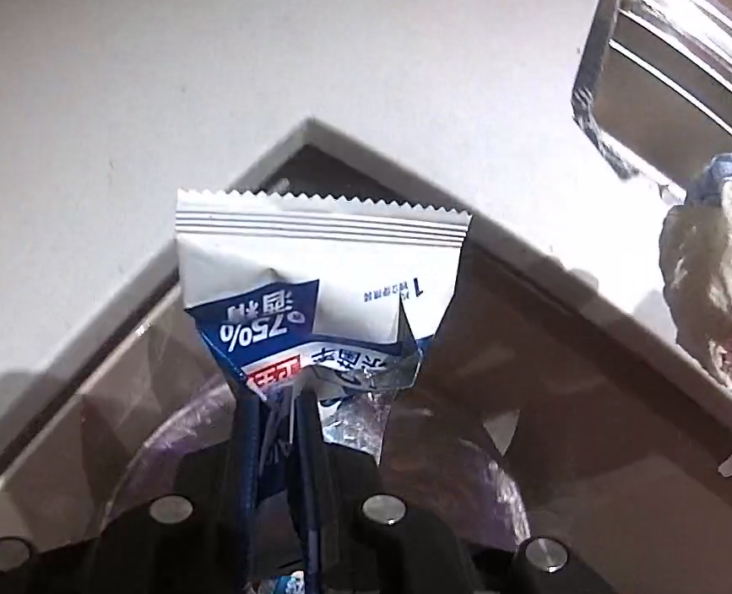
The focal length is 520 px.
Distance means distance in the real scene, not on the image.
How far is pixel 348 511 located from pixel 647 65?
651 mm

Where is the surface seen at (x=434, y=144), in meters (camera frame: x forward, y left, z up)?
(0.237, -0.034, 0.071)

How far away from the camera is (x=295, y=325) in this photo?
0.11 meters

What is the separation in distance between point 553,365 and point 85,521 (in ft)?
0.94

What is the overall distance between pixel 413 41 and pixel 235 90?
0.12 metres

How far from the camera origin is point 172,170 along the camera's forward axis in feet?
0.65

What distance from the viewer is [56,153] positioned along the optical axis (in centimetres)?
18.9

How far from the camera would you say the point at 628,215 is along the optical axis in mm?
247

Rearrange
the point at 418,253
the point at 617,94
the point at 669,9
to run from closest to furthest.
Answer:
the point at 418,253 < the point at 669,9 < the point at 617,94

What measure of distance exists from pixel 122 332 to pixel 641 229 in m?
0.25

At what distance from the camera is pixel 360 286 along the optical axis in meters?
0.11

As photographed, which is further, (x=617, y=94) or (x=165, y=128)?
(x=617, y=94)

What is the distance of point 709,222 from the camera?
0.10 metres

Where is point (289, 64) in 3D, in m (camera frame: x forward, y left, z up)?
(0.248, 0.036, 0.120)

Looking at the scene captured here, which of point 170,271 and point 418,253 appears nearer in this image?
point 418,253

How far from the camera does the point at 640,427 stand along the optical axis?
0.874 ft

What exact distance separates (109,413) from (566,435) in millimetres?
275

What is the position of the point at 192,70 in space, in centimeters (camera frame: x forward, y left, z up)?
(23.2, 8.3, 11.4)

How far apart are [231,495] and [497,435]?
12.26 inches

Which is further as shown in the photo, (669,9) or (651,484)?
(669,9)

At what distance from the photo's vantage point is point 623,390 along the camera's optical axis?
253 mm

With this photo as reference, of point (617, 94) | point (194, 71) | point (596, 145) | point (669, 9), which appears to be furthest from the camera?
point (617, 94)

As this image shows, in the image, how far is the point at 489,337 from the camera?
0.29 meters
